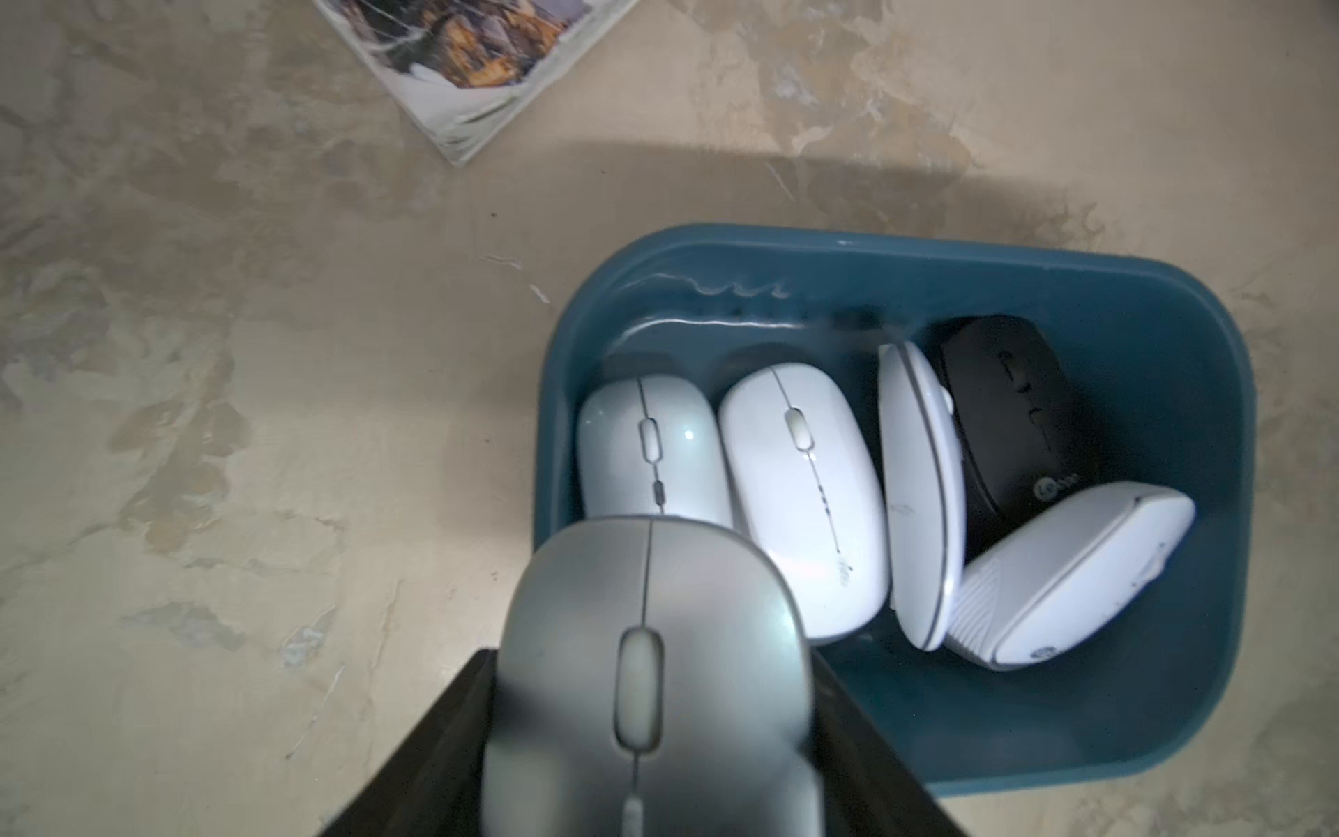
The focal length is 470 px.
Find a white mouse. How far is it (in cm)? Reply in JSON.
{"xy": [806, 483], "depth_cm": 17.3}
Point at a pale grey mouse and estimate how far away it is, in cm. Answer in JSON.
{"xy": [653, 699], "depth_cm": 7.0}
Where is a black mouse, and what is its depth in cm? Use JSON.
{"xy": [1029, 451], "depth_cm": 18.6}
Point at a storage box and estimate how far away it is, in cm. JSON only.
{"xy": [708, 303], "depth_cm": 17.5}
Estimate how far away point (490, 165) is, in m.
0.181
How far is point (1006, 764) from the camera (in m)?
0.162
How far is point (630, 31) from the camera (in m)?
0.185
